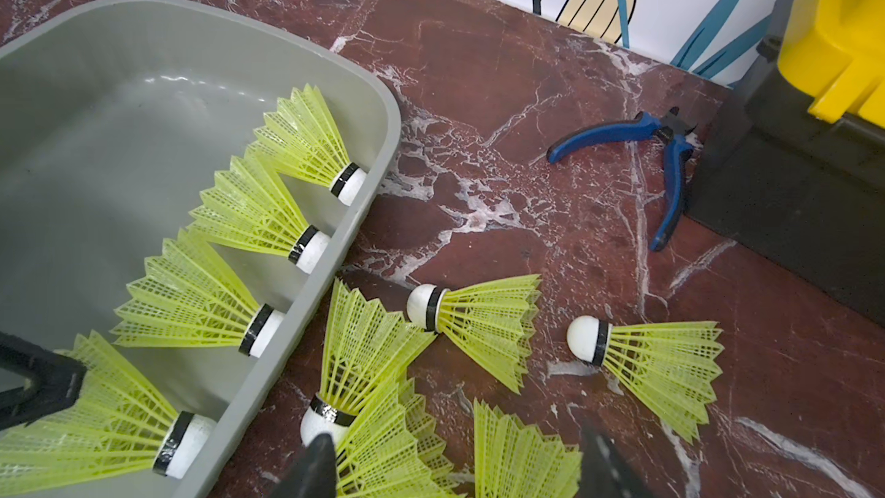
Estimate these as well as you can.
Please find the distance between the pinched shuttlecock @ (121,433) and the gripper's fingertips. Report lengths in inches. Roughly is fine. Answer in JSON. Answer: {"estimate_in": 7}
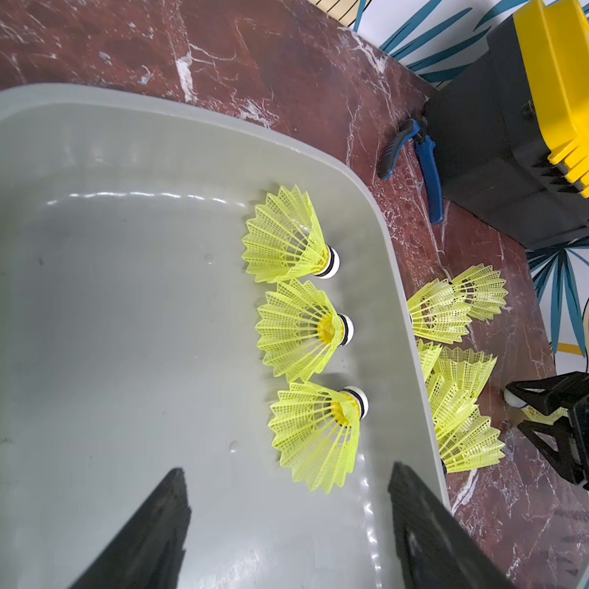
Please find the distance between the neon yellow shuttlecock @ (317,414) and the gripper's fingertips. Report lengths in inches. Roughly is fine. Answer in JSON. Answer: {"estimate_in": 6}
